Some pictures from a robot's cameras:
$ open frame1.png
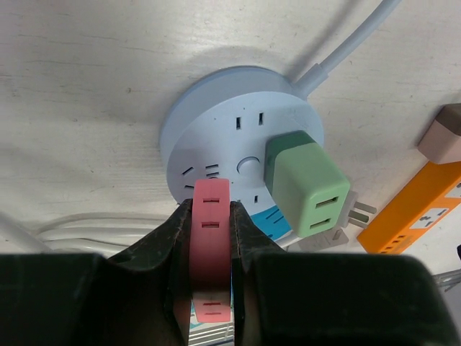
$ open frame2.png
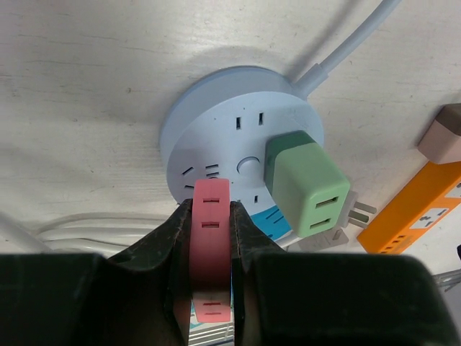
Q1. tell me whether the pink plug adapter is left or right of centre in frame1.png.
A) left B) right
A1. B

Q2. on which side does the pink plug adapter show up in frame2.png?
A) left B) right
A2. B

